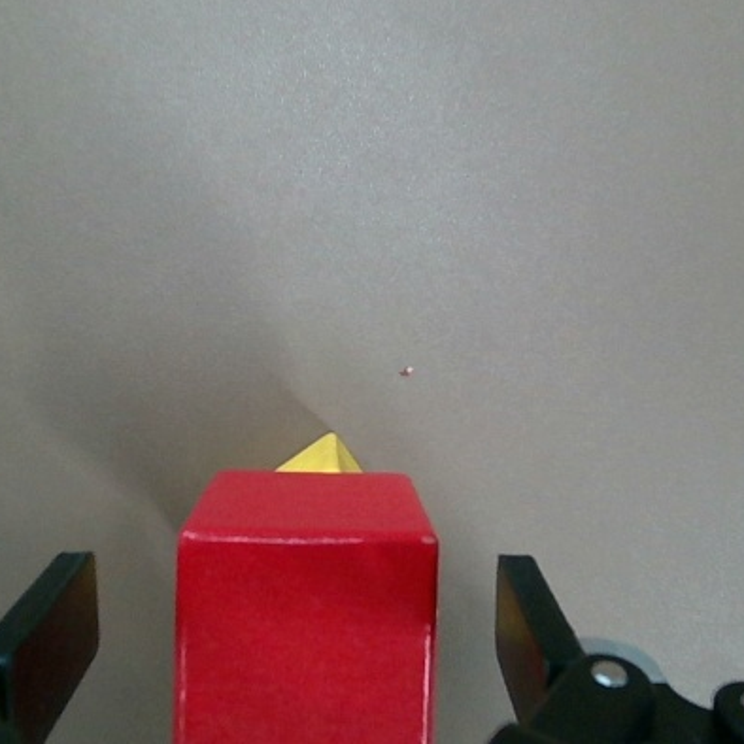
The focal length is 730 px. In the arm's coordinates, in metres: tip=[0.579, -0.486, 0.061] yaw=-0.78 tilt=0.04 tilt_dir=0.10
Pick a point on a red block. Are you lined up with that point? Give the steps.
Red block: pixel (306, 569)
Spot straight below the gripper: (297, 575)
Offset right in the image ≈ 0.003 m
Offset up in the image ≈ 0.013 m
Image right, in the arm's axes = (cos(yaw), sin(yaw)) = (cos(-0.78), sin(-0.78)) = (0.711, -0.703)
Image up, in the arm's axes = (-sin(yaw), cos(yaw)) = (0.703, 0.711)
Move = offset right × image right + offset up × image up = 0.003 × (0.711, -0.703) + 0.013 × (0.703, 0.711) = (0.011, 0.007) m
New position = tip + move = (0.579, -0.486) + (0.011, 0.007) = (0.590, -0.479) m
Length of the move = √(0.011² + 0.007²) = 0.013 m
Lined up (within 0.02 m)? 0.013 < 0.02, so yes
